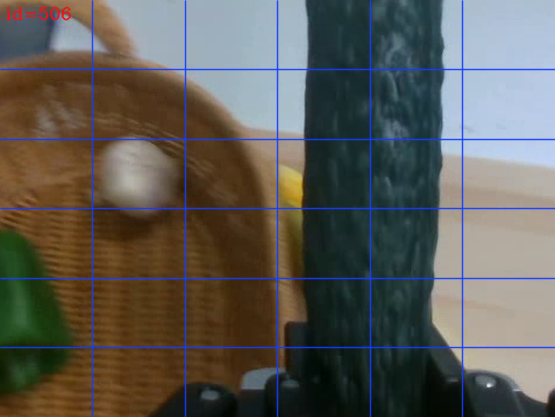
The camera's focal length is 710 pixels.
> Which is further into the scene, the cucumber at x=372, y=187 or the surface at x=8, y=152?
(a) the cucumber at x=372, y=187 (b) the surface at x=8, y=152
b
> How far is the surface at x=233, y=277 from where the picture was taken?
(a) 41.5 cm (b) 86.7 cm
a
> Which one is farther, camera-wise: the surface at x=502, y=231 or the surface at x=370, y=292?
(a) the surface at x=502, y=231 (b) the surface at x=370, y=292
a
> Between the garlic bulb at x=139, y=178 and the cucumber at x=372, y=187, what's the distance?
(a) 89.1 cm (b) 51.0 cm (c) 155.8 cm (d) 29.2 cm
d
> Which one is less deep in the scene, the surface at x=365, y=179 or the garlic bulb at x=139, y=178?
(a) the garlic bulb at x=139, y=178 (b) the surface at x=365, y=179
b
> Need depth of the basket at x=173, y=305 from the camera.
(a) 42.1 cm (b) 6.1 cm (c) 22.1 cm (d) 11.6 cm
a
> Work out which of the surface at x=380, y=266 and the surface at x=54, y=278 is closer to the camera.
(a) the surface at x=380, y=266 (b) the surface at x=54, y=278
a
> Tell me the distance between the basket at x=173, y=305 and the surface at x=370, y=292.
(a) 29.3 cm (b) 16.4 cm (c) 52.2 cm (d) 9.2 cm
a
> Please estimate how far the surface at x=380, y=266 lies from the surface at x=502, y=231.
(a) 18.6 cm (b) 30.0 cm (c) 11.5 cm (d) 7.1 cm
b
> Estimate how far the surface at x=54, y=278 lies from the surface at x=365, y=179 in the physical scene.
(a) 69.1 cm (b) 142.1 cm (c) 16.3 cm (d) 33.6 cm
d
